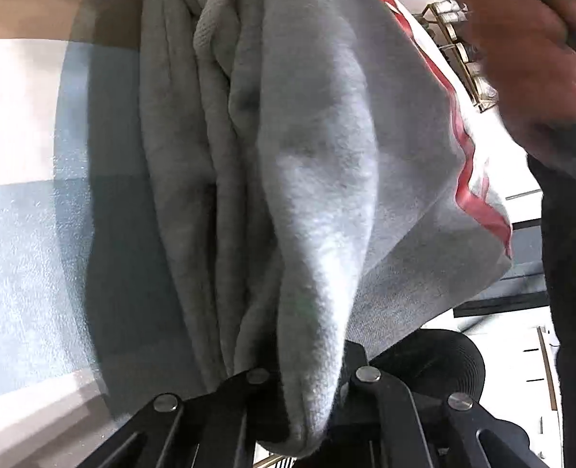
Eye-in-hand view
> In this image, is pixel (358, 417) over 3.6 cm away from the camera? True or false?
True
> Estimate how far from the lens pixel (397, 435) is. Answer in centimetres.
5.8 cm
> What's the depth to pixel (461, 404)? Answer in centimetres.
6.6 cm
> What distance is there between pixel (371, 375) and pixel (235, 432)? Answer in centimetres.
4.7 cm
